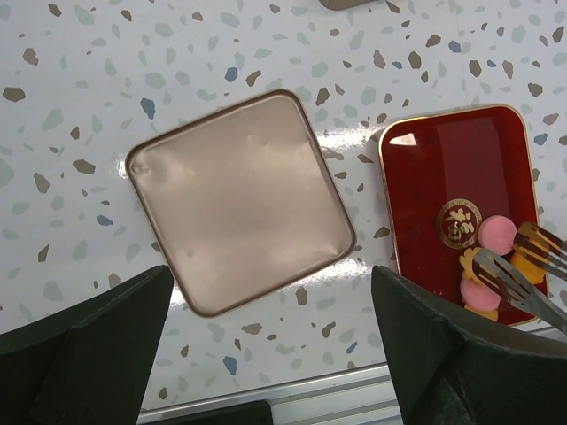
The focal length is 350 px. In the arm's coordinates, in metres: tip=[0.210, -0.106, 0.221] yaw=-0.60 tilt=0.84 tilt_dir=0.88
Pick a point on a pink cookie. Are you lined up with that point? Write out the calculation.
Pink cookie: at (497, 232)
Spot straight below the gripper: (257, 237)
Gap right in the picture: about 0.263 m
Gap up in the picture: about 0.004 m
Picture right, in the arm's axes = (cos(yaw), sin(yaw)) = (cos(-0.60), sin(-0.60)) = (0.825, -0.565)
Picture up, in the arm's axes = (-sin(yaw), cos(yaw)) = (0.565, 0.825)
Move = gap right * picture right + gap up * picture up = 0.263 * (0.825, -0.565) + 0.004 * (0.565, 0.825) = (0.219, -0.145) m
Goal = tip + move = (0.210, -0.106) + (0.219, -0.145) = (0.429, -0.251) m
Length of the move = sqrt(0.219^2 + (-0.145)^2) = 0.263 m
Lined up (within 0.02 m)? 0.263 >= 0.02, so no
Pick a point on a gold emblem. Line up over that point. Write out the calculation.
Gold emblem: at (459, 219)
Spot straight below the gripper: (257, 237)
Gap right in the picture: about 0.221 m
Gap up in the picture: about 0.018 m
Picture right, in the arm's axes = (cos(yaw), sin(yaw)) = (cos(-0.60), sin(-0.60)) = (0.825, -0.565)
Picture up, in the arm's axes = (-sin(yaw), cos(yaw)) = (0.565, 0.825)
Move = gap right * picture right + gap up * picture up = 0.221 * (0.825, -0.565) + 0.018 * (0.565, 0.825) = (0.192, -0.110) m
Goal = tip + move = (0.210, -0.106) + (0.192, -0.110) = (0.402, -0.216) m
Length of the move = sqrt(0.192^2 + (-0.110)^2) = 0.221 m
Already lined up (within 0.02 m)? 0.221 >= 0.02, so no
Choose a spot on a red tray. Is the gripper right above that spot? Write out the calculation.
Red tray: at (452, 161)
Spot straight below the gripper: (257, 237)
Gap right in the picture: about 0.213 m
Gap up in the picture: about 0.082 m
Picture right, in the arm's axes = (cos(yaw), sin(yaw)) = (cos(-0.60), sin(-0.60)) = (0.825, -0.565)
Picture up, in the arm's axes = (-sin(yaw), cos(yaw)) = (0.565, 0.825)
Move = gap right * picture right + gap up * picture up = 0.213 * (0.825, -0.565) + 0.082 * (0.565, 0.825) = (0.222, -0.053) m
Goal = tip + move = (0.210, -0.106) + (0.222, -0.053) = (0.432, -0.159) m
Length of the move = sqrt(0.222^2 + (-0.053)^2) = 0.228 m
Lined up (within 0.02 m)? 0.228 >= 0.02, so no
